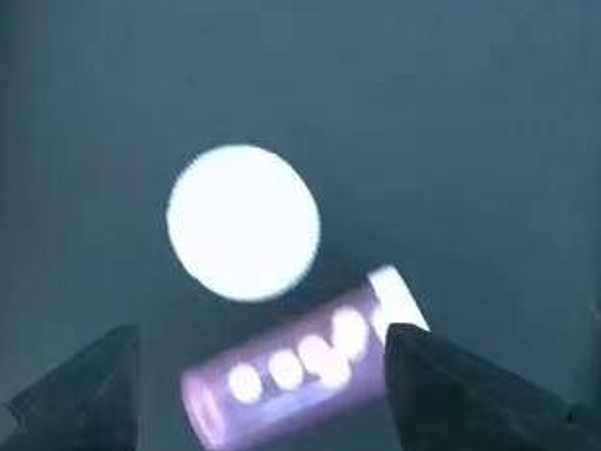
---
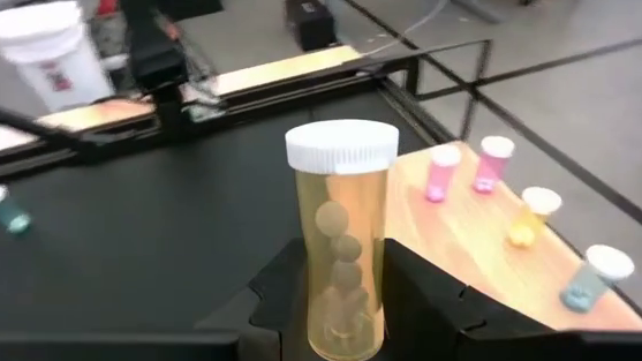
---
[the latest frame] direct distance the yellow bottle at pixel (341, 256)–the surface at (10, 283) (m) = 0.504
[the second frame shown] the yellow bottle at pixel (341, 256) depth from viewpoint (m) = 0.092
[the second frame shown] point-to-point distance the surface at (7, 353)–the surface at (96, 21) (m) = 3.068
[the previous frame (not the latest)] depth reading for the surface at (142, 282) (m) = 0.178
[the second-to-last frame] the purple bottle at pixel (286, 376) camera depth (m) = 0.165
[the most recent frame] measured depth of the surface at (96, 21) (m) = 2.471
